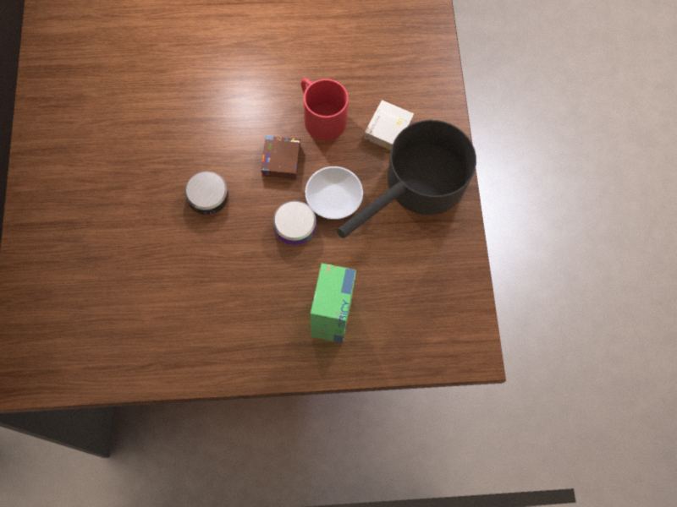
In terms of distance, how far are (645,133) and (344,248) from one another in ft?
5.228

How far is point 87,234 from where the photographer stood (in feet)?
4.854

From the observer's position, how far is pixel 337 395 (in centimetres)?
225.6

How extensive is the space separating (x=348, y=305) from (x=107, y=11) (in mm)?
919

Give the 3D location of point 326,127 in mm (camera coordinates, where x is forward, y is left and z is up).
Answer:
(1514, 25, 258)

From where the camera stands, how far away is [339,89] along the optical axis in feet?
4.990

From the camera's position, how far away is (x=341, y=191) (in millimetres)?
1523

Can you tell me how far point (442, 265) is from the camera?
58.16 inches

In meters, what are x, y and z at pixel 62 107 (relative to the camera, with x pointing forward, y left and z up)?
(1.577, 0.588, 0.311)

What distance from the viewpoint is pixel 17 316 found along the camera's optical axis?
141.8 centimetres

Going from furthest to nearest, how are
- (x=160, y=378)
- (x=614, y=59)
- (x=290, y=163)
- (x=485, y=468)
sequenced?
(x=614, y=59), (x=485, y=468), (x=290, y=163), (x=160, y=378)

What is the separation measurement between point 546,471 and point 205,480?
1005 millimetres

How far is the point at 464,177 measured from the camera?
1542 mm

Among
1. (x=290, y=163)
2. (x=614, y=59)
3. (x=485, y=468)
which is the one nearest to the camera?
(x=290, y=163)

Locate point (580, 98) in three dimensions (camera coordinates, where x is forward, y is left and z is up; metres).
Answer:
(2.641, -0.861, 0.554)

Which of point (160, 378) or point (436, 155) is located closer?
point (160, 378)

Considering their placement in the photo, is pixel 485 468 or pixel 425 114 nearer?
pixel 425 114

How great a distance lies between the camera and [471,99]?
262.8 cm

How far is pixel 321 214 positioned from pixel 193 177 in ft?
0.882

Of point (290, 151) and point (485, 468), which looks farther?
point (485, 468)

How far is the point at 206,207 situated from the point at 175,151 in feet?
0.542

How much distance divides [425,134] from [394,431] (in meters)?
1.044

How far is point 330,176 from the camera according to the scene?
152.5 centimetres
